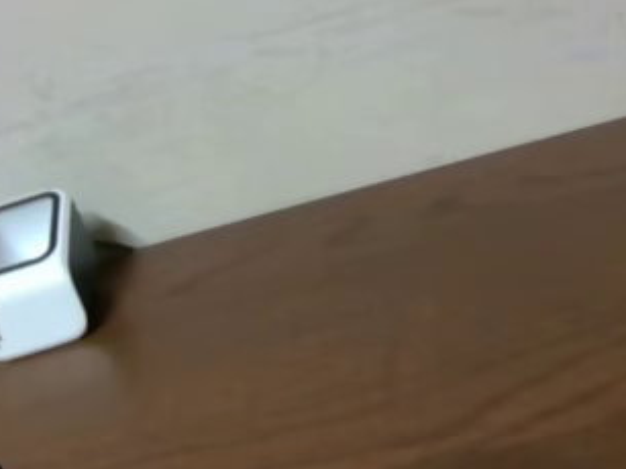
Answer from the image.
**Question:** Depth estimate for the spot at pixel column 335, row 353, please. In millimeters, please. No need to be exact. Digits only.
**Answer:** 412

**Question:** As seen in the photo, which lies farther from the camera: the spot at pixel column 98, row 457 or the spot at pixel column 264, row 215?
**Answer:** spot at pixel column 264, row 215

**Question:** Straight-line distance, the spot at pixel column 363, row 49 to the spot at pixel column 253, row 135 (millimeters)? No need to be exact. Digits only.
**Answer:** 121

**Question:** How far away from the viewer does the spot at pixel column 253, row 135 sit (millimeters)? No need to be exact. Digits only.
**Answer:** 600

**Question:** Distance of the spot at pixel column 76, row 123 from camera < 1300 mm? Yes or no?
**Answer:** yes

